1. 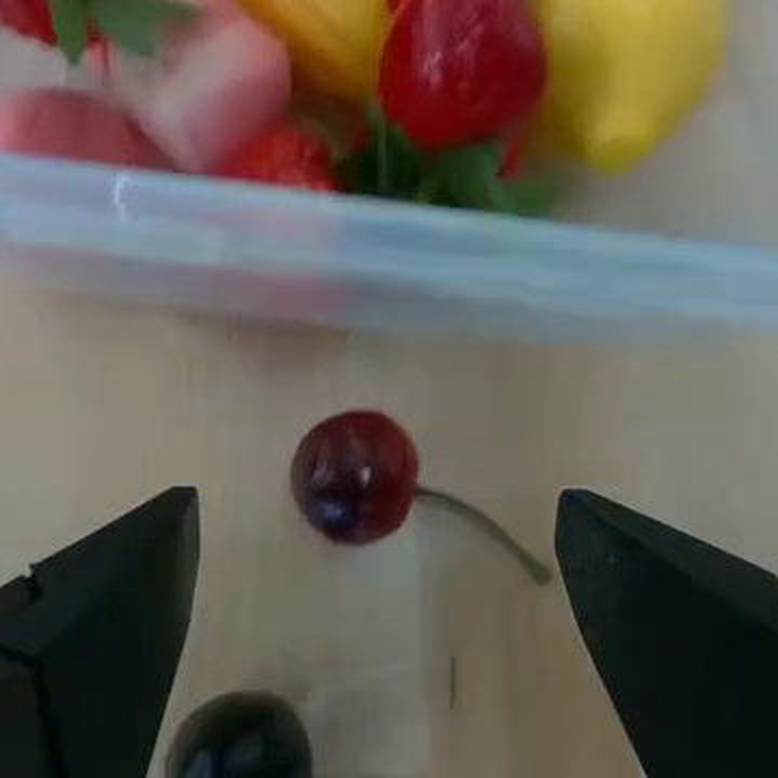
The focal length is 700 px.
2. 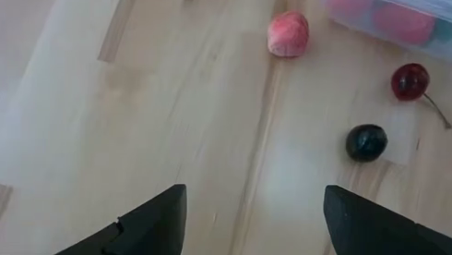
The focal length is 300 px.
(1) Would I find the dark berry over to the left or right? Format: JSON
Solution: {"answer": "right"}
